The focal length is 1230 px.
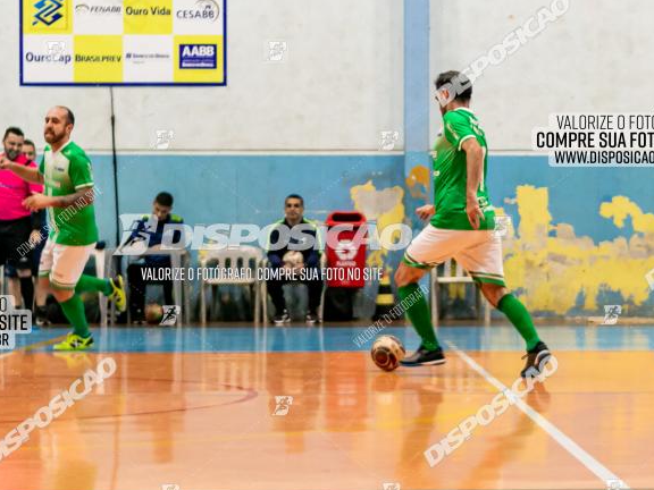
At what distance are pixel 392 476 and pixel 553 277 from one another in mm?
12141

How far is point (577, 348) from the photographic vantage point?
40.7ft

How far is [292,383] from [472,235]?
5.76ft

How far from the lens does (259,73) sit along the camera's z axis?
671 inches

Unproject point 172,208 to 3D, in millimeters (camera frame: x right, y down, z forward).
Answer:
(-2129, -507, 16901)

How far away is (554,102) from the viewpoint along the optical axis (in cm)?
1720

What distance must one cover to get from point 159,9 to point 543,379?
942cm

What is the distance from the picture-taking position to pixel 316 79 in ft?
56.1

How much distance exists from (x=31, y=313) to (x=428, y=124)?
5.94 meters

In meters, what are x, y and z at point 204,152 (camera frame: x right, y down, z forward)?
(-1.69, -1.28, 17.04)

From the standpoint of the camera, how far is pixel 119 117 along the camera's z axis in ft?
55.4

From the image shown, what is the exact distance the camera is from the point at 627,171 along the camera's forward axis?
17291 mm

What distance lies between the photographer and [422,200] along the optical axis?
17.0 metres

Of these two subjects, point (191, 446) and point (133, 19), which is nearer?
point (191, 446)

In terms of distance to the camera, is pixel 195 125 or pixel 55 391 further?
pixel 195 125

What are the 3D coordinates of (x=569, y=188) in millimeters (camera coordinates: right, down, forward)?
(3362, -779, 17303)

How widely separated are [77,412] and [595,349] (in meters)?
6.27

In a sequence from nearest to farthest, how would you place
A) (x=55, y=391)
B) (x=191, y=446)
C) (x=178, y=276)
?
(x=191, y=446)
(x=55, y=391)
(x=178, y=276)

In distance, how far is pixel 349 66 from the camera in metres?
17.1

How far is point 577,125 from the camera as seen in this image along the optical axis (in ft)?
56.7

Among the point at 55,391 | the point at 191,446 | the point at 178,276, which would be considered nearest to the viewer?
the point at 191,446

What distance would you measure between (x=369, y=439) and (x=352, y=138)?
35.6 ft

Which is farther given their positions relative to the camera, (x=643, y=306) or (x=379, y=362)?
(x=643, y=306)
